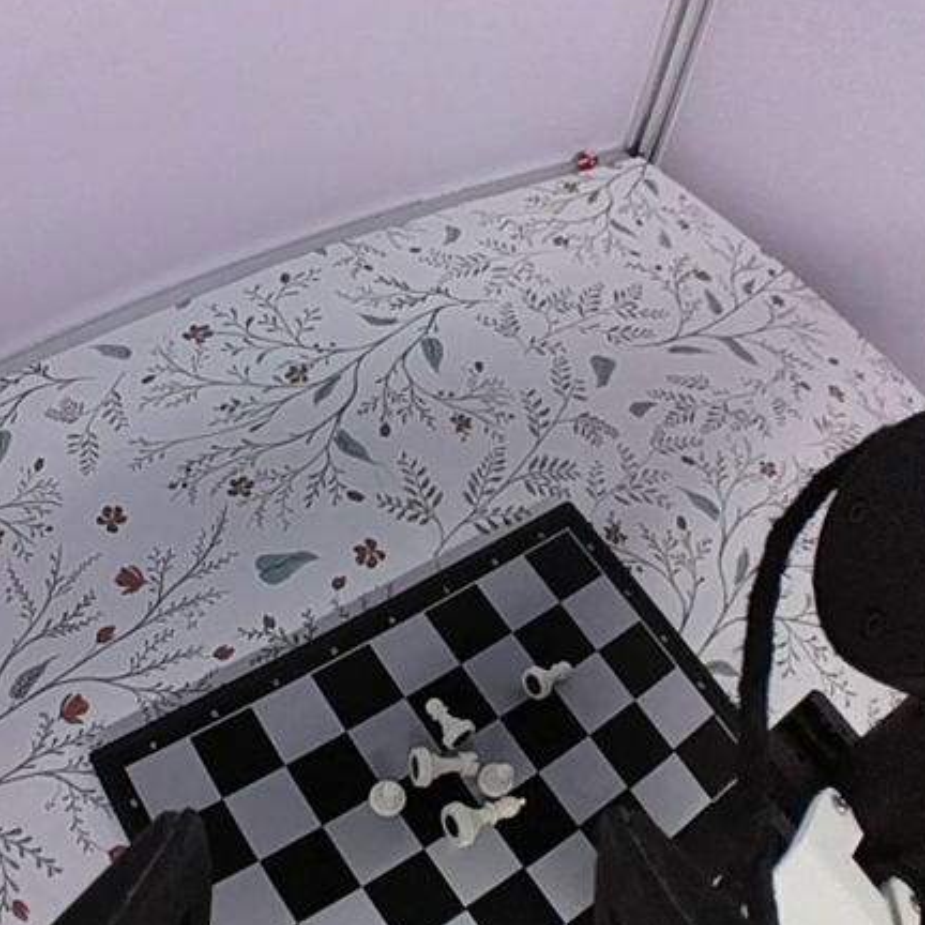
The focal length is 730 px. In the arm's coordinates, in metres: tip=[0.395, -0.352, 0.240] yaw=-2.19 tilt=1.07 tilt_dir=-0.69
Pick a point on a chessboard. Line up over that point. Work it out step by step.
Chessboard: pixel (343, 902)
Going straight down, the gripper lands at: (339, 906)
Offset right in the image ~ 0.002 m
Offset up in the image ~ 0.002 m
Image right, in the arm's axes = (cos(yaw), sin(yaw)) = (cos(-2.19), sin(-2.19)) = (-0.580, -0.814)
Image up, in the arm's axes = (-sin(yaw), cos(yaw)) = (0.814, -0.580)
Move = offset right * image right + offset up * image up = 0.002 * (-0.580, -0.814) + 0.002 * (0.814, -0.580) = (0.000, -0.003) m
Goal = tip + move = (0.395, -0.352) + (0.000, -0.003) = (0.395, -0.355) m
Length of the move = sqrt(0.000**2 + (-0.003)**2) = 0.003 m
Already lined up (within 0.02 m)? 0.003 < 0.02, so yes
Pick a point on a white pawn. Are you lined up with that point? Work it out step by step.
White pawn: pixel (461, 821)
Going straight down, the gripper lands at: (339, 906)
Offset right in the image ~ 0.049 m
Offset up in the image ~ 0.036 m
Image right, in the arm's axes = (cos(yaw), sin(yaw)) = (cos(-2.19), sin(-2.19)) = (-0.580, -0.814)
Image up, in the arm's axes = (-sin(yaw), cos(yaw)) = (0.814, -0.580)
Move = offset right * image right + offset up * image up = 0.049 * (-0.580, -0.814) + 0.036 * (0.814, -0.580) = (0.001, -0.061) m
Goal = tip + move = (0.395, -0.352) + (0.001, -0.061) = (0.396, -0.413) m
Length of the move = sqrt(0.001**2 + (-0.061)**2) = 0.061 m
Lined up (within 0.02 m)? 0.061 >= 0.02, so no
